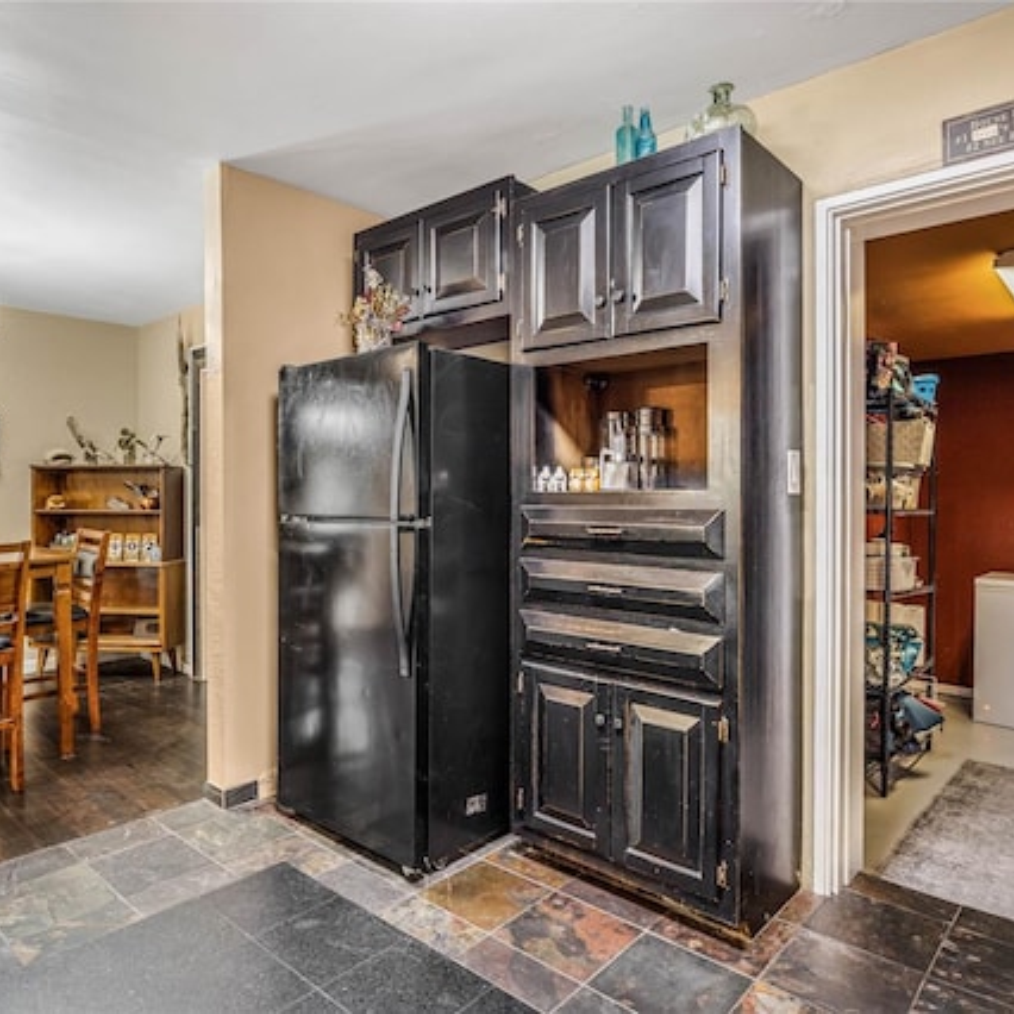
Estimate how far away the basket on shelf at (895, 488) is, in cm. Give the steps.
Edges: (865, 489), (921, 489)
Physical span ≈ 26.2 cm
Span in the image = 921 - 865 = 56 px
Focal length ≈ 760 px
Depth = focal length · physical span / span in the image = 760 · 26.2 / 56 = 355.6 cm
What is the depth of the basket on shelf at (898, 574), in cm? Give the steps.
Edges: (865, 581), (920, 580)
Physical span ≈ 25.0 cm
Span in the image = √((920 - 865)² + (581 - 580)²) = 55 px
Depth = focal length · physical span / span in the image = 760 · 25.0 / 55 = 345.5 cm
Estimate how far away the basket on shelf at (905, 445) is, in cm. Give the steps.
Edges: (866, 442), (934, 442)
Physical span ≈ 31.8 cm
Span in the image = 934 - 866 = 68 px
Depth = focal length · physical span / span in the image = 760 · 31.8 / 68 = 355.4 cm
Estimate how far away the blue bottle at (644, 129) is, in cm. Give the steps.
Edges: (646, 107), (646, 156)
Physical span ≈ 15.9 cm
Span in the image = 156 - 107 = 49 px
Depth = focal length · physical span / span in the image = 760 · 15.9 / 49 = 246.6 cm
